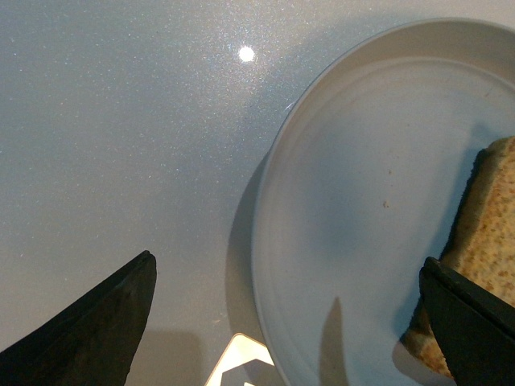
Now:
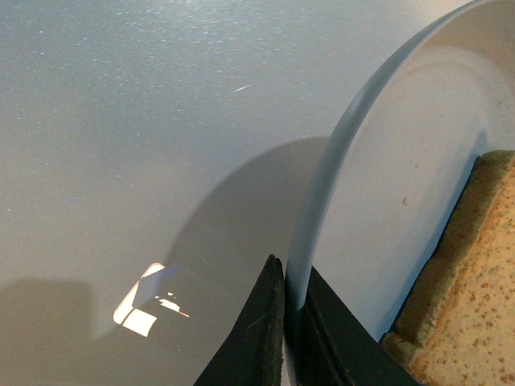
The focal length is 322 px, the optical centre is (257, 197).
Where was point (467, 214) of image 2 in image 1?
moved
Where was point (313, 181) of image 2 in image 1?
moved
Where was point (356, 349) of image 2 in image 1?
on the gripper
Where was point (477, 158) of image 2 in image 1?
moved
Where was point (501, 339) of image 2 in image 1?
out of view
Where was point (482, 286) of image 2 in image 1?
moved
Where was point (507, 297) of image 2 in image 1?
out of view
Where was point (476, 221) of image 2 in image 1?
moved
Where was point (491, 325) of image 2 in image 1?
out of view
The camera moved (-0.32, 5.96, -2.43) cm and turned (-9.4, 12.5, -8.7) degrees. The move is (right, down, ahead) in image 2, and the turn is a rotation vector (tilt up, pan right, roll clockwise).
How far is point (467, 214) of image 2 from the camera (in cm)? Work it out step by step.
Match in image 1: it moved, so can't triangulate
Depth by eye ≈ 14.8 cm
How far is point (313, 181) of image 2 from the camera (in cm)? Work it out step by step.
Match in image 1: it moved, so can't triangulate
Depth by eye ≈ 8.4 cm
